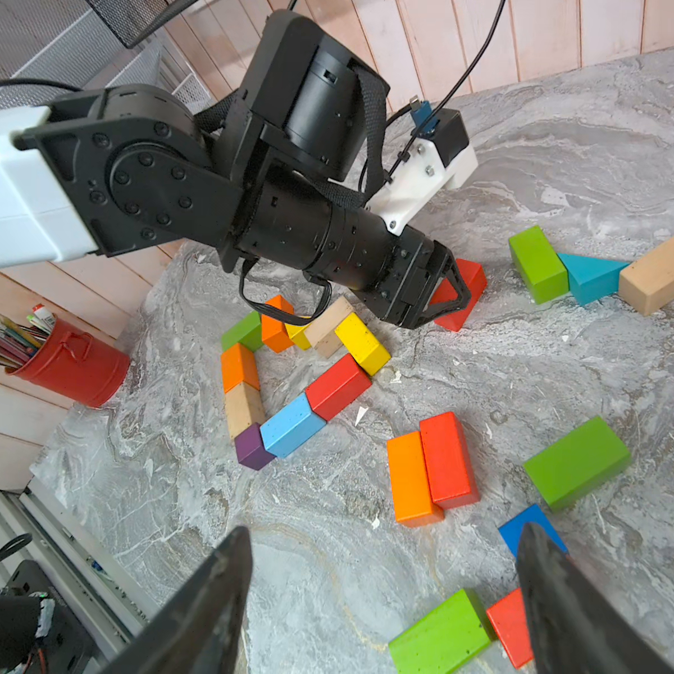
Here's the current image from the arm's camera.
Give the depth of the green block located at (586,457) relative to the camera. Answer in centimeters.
About 24.6 centimeters.
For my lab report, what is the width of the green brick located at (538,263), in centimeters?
About 3.5 centimeters.
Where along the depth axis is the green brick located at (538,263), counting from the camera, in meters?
About 0.332 meters.
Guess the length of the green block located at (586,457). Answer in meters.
About 0.061 meters.
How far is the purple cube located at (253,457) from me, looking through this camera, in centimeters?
About 37.3 centimeters.
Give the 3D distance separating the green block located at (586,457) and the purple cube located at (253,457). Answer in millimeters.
About 294 millimeters.
